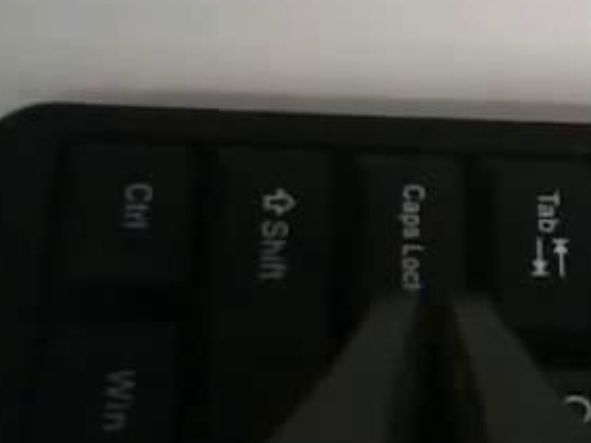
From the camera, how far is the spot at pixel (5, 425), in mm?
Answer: 138 mm
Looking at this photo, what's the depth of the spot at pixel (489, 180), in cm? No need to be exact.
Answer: 14 cm
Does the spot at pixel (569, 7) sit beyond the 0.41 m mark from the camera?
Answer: No
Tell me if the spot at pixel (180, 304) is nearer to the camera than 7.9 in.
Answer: Yes
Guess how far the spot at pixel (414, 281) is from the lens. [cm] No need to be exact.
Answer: 14 cm
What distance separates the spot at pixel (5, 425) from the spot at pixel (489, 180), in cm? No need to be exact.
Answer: 7 cm
